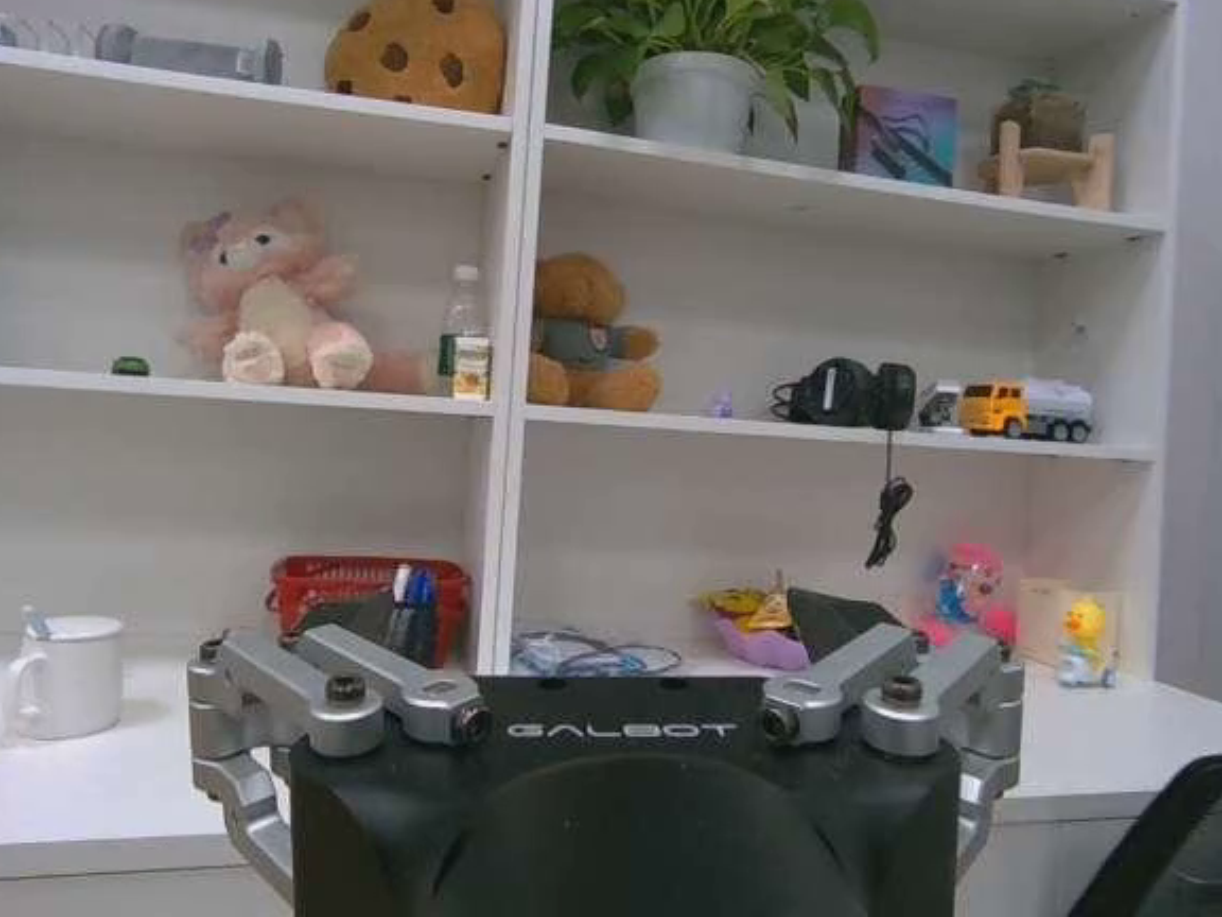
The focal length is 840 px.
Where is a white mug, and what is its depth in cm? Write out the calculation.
Position in the image: (64, 682)
Edge pixels: (63, 616), (63, 737)
Apparent size = 737 - 616 = 121 px
Actual size ~ 11.0 cm
Distance from the camera = focal length * actual size / apparent size = 840 * 11.0 / 121 = 76.4 cm
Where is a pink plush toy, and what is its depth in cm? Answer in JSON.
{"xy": [268, 281], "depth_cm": 107.1}
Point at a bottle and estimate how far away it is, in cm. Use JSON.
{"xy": [465, 344], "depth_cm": 104.3}
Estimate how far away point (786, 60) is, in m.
1.117
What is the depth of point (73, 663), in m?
0.767
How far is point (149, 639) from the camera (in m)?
1.098
